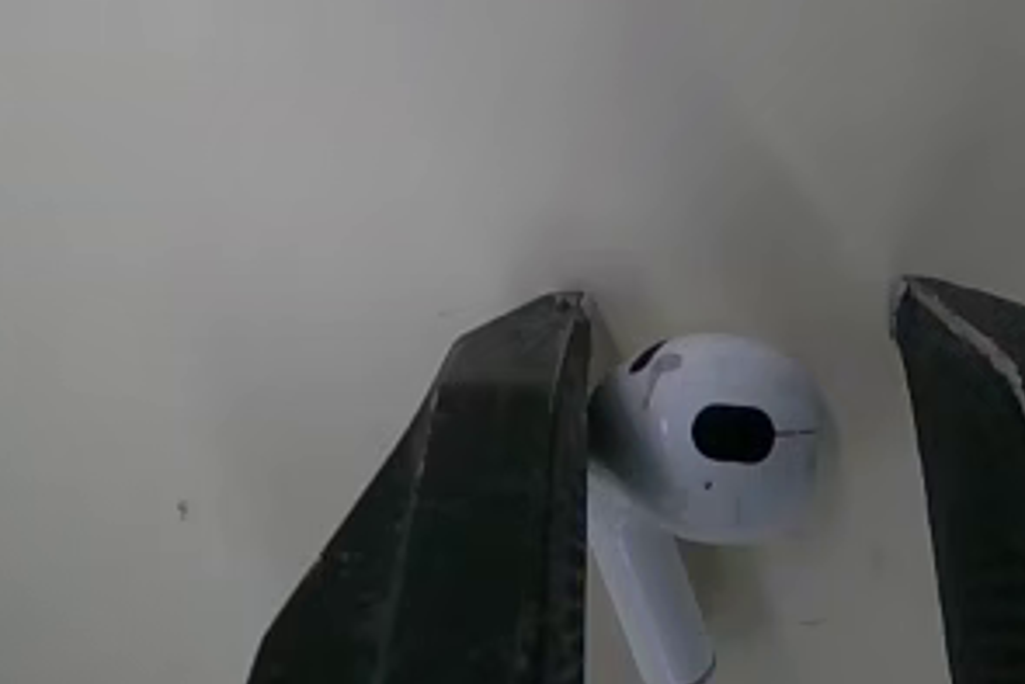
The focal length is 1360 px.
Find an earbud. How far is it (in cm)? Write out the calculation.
Position in the image: (707, 432)
Endpoints: (611, 603), (761, 345)
Size in pixels = √((761 - 611)² + (603 - 345)²) = 298 px
Real size ≈ 2.3 cm
Distance = focal length × real size / size in pixels = 1360 × 2.3 / 298 = 10.5 cm
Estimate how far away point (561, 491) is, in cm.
7.5
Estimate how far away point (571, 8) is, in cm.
9.8
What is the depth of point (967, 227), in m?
0.102
